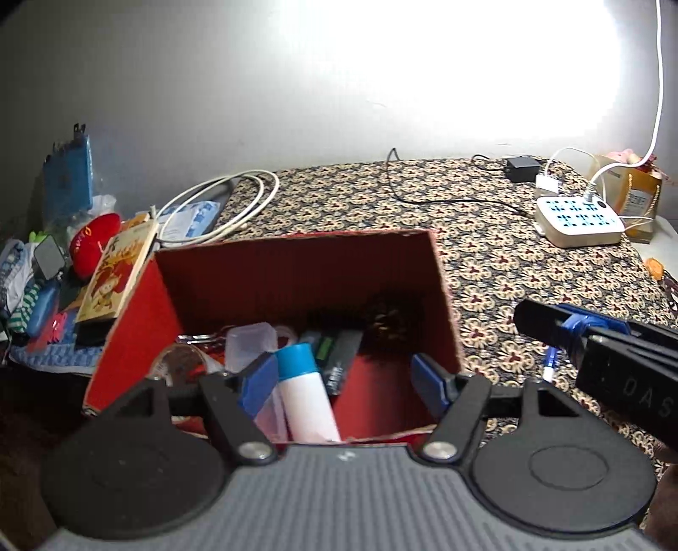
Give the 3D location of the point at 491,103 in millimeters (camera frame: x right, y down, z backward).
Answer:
(282, -356, -510)

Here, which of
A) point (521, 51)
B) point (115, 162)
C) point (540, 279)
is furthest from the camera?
point (115, 162)

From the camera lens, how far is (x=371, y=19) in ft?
1.349

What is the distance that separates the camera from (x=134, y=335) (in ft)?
0.809

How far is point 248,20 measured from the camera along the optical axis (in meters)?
0.402

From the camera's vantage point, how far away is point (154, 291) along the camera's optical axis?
28.5 centimetres

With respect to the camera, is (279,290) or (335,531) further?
(279,290)

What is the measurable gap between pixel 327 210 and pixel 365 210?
0.064 m

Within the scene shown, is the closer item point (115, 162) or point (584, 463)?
point (584, 463)

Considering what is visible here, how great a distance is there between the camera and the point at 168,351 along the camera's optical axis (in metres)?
0.271

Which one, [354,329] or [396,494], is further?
[354,329]

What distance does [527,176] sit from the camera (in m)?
0.515

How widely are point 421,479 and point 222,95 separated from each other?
2.193 ft

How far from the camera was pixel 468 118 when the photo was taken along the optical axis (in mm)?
540

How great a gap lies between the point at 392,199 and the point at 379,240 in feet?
0.877

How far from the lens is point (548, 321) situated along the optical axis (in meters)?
0.134

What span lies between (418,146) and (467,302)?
1.247 ft

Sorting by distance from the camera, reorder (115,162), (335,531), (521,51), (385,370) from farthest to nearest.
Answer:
(115,162)
(521,51)
(385,370)
(335,531)

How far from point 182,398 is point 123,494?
52 mm

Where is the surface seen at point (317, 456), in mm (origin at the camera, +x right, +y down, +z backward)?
(-7, 37, -59)

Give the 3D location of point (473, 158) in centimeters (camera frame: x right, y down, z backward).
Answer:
(26.1, -26.1, -59.4)

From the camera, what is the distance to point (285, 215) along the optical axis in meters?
0.517

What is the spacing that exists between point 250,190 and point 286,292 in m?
0.353
